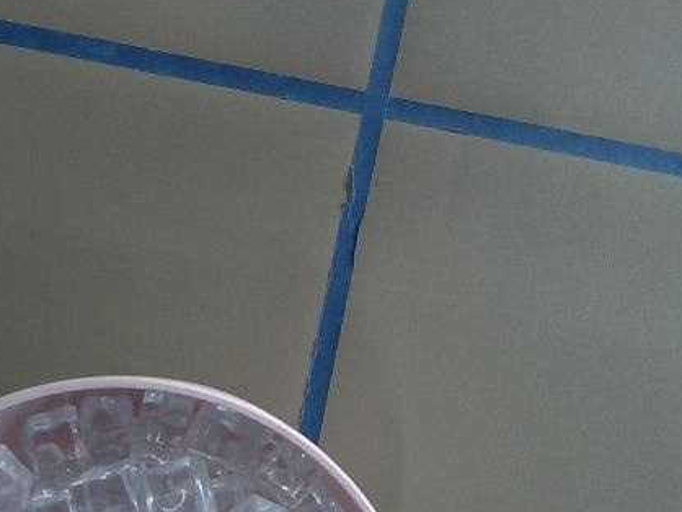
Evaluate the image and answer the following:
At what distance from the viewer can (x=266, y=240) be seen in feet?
1.10

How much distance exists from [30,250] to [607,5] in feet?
0.91

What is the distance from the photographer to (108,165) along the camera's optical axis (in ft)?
1.08

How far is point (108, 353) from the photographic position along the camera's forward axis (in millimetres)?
331

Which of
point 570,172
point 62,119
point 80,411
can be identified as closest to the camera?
point 80,411

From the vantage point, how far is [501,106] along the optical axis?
34.3 centimetres

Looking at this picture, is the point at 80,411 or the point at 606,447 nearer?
the point at 80,411

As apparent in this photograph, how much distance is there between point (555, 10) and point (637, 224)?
102 millimetres

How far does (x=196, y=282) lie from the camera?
333 mm

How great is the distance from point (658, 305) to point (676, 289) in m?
0.01

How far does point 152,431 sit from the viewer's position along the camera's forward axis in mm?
284

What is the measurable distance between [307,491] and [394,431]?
2.97 inches

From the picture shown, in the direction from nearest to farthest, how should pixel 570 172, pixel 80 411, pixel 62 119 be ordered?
pixel 80 411
pixel 62 119
pixel 570 172

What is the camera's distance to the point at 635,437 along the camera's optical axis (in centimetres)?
35.5

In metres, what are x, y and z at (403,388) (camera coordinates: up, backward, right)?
(-0.060, -0.344, 0.028)

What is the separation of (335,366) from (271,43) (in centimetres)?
14.7

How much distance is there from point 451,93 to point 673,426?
0.597ft

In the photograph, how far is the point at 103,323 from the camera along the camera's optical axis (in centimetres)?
33.0

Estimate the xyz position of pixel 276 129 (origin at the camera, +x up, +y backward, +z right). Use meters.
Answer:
(0.056, -0.334, -0.029)

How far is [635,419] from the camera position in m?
0.35

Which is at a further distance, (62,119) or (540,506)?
(540,506)

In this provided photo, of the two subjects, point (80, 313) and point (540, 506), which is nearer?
point (80, 313)

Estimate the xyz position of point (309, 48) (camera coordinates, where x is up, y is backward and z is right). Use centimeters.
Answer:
(9.2, -33.4, -1.4)
